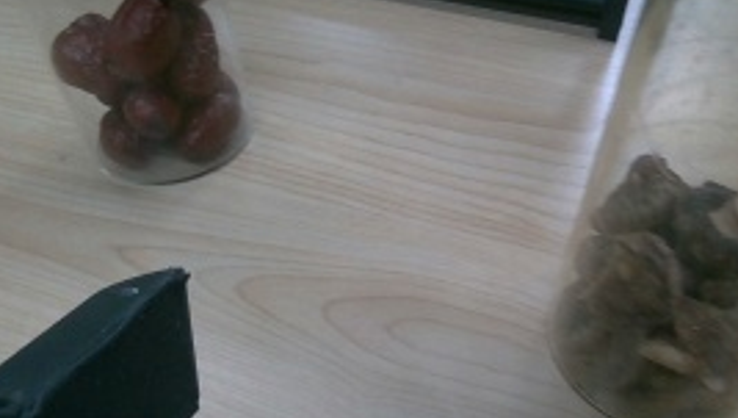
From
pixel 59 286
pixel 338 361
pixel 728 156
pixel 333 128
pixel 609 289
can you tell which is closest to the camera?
pixel 728 156

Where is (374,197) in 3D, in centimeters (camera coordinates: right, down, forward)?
(0.3, -0.4, 22.4)

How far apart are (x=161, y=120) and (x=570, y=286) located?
148mm

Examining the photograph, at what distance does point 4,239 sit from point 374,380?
0.141 metres

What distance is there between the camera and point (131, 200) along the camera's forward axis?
228mm

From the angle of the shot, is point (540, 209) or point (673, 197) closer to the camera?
point (673, 197)

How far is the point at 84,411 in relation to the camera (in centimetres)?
6.4

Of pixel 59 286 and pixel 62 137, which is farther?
pixel 62 137

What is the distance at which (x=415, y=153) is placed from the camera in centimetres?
24.0

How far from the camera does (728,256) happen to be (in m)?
0.114

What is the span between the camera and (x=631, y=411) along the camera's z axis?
151 mm

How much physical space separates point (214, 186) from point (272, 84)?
0.221 feet

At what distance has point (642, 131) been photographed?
0.118m

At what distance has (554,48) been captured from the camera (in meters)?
0.291

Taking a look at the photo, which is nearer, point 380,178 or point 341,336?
point 341,336

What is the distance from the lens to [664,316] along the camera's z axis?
129mm

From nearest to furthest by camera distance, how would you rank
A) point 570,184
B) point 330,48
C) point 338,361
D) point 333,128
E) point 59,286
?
point 338,361
point 59,286
point 570,184
point 333,128
point 330,48

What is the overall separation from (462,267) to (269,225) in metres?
0.070

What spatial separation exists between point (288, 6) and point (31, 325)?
0.672ft

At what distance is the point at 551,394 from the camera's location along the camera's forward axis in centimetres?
16.5

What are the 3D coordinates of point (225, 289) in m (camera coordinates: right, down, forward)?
(-0.046, 0.026, 0.197)

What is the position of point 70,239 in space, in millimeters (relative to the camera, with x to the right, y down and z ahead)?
(-102, 11, 216)
